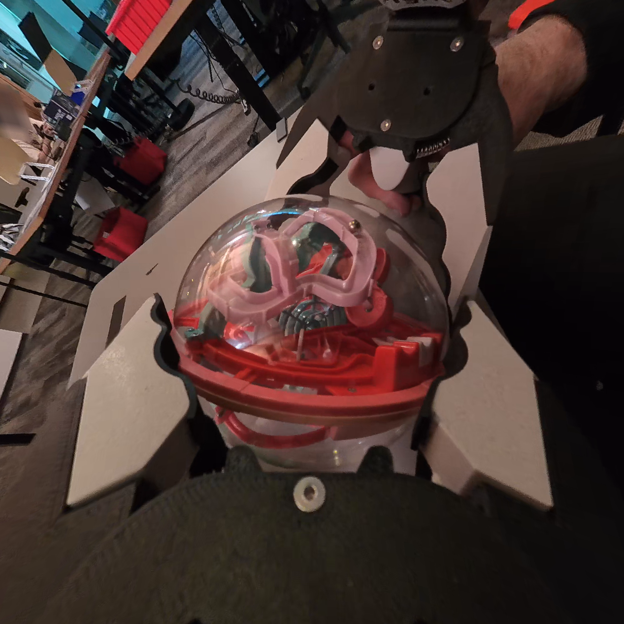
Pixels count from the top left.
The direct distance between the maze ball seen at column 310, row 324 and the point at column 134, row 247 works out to 2.865 m.
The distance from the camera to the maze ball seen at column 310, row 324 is 0.107 m.
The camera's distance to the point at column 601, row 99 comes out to 0.182 m.
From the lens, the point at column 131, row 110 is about 3.104 m away.
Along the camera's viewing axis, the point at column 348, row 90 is 0.149 m out.
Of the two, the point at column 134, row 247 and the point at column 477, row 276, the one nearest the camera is the point at column 477, row 276.
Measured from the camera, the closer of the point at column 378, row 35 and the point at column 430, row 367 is the point at column 430, row 367.
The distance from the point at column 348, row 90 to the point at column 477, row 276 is 0.126 m.
